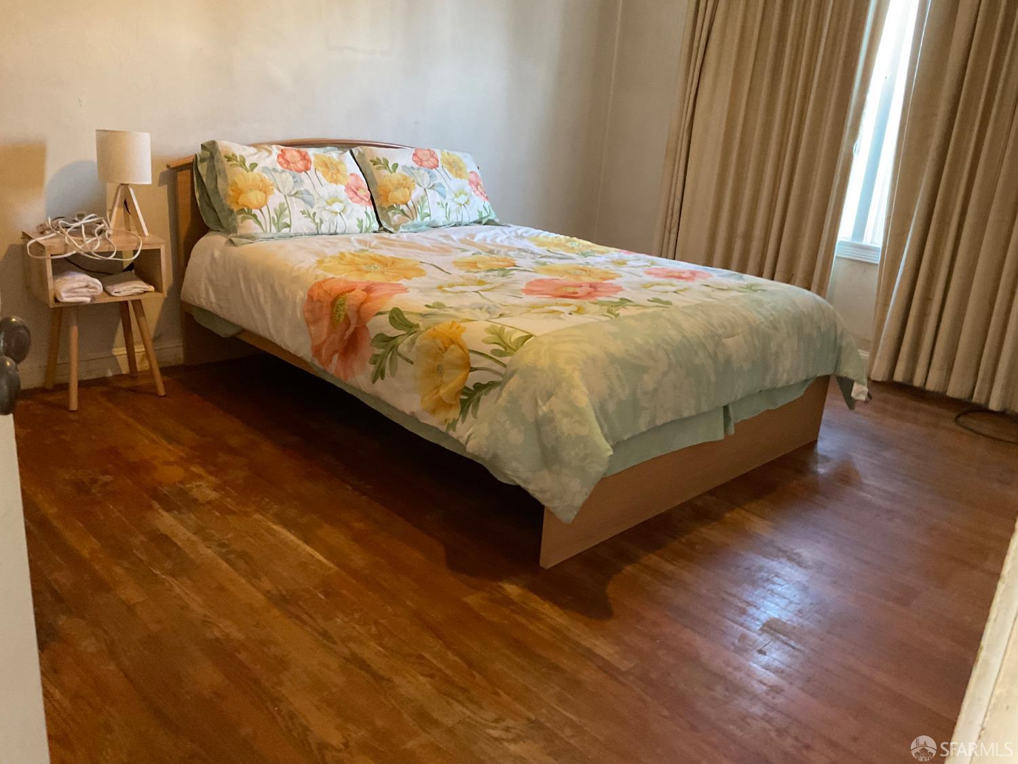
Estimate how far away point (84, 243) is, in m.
2.879
